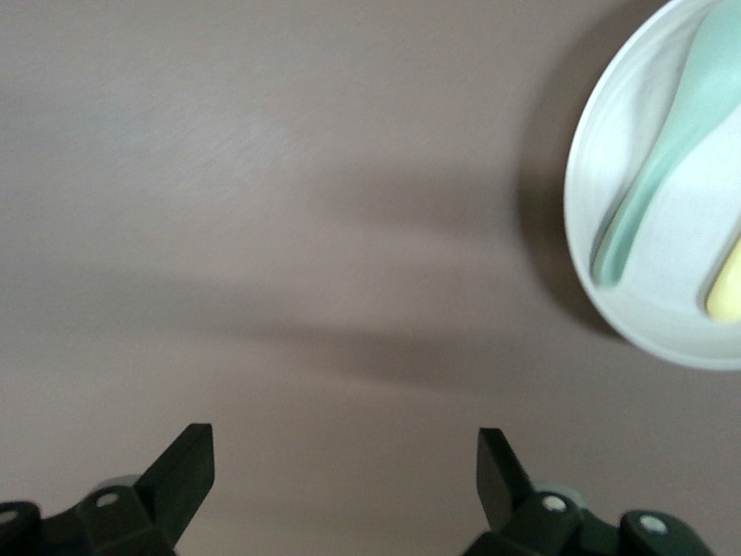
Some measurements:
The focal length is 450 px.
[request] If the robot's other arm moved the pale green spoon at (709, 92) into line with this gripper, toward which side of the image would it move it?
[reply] left
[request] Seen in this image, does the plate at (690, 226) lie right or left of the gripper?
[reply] right
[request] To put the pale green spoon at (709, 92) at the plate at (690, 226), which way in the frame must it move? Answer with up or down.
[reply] down
